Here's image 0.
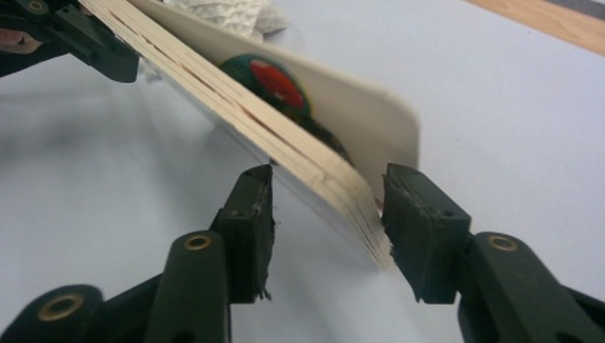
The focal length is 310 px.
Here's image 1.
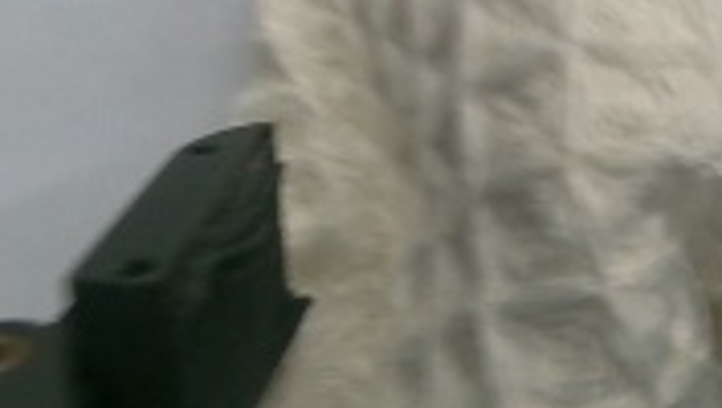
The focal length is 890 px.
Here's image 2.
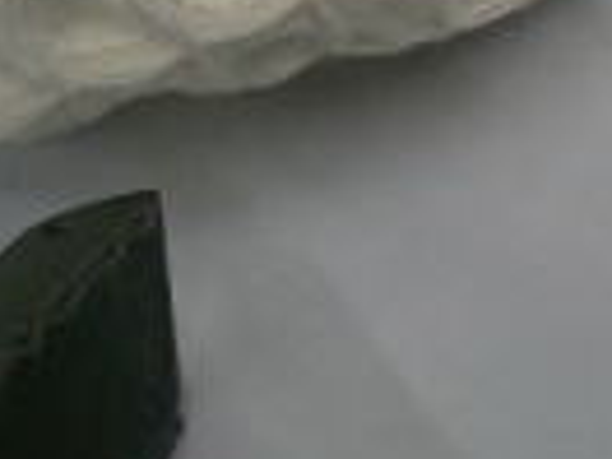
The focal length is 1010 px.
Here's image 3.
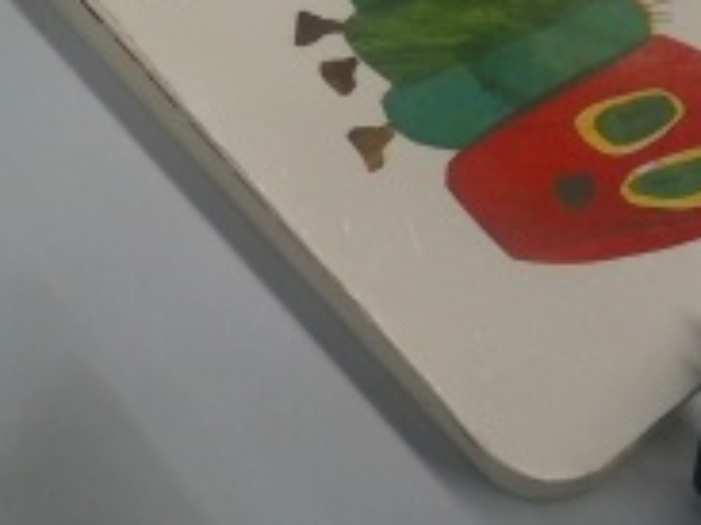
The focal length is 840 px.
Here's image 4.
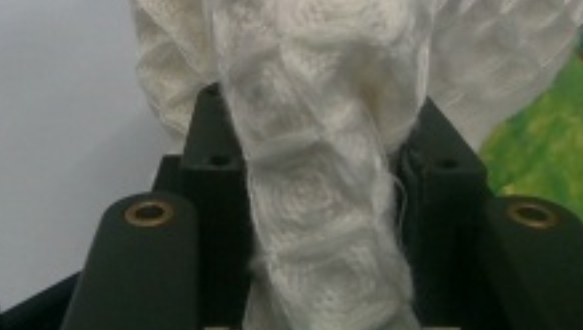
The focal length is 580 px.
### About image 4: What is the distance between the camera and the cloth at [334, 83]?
Around 7.2 centimetres.

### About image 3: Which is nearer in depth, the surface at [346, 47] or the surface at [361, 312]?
That would be the surface at [361, 312].

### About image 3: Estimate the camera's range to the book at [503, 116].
10.8 centimetres from the camera.

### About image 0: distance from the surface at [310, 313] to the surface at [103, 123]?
25.5 centimetres

